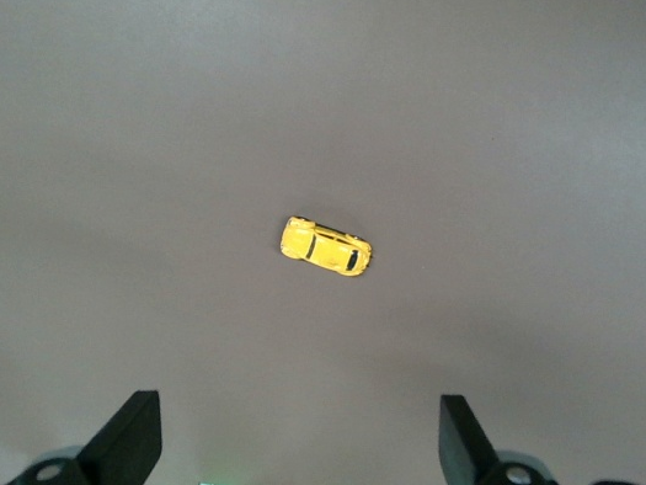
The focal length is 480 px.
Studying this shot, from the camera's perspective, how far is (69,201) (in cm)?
59.1

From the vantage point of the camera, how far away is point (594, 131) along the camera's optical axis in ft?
1.720

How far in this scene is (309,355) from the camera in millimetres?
611

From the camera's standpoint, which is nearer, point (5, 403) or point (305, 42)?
point (305, 42)

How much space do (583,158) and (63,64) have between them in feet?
2.010

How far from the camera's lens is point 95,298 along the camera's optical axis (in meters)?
0.616

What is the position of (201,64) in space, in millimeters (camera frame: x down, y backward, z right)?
(-204, -543, -140)

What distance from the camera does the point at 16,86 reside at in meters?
0.565

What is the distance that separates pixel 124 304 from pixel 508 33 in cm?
56.2

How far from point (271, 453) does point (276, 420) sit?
0.166 feet

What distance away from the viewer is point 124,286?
2.000 feet

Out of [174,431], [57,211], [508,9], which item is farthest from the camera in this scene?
[174,431]

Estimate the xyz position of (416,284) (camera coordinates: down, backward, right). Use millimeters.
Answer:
(51, -580, 114)

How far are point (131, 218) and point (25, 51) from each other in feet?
0.744

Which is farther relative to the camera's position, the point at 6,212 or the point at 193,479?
the point at 193,479

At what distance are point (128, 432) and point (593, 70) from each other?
0.572 m

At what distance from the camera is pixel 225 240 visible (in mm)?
587

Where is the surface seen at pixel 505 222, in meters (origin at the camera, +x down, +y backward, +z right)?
(-0.024, -0.554, 0.215)

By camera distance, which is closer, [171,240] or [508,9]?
[508,9]

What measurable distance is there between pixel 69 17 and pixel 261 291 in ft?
1.272

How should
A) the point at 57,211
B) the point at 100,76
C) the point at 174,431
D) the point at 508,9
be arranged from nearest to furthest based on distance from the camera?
the point at 508,9 → the point at 100,76 → the point at 57,211 → the point at 174,431

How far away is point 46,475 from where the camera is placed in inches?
4.18

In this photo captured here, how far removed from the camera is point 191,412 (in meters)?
0.642
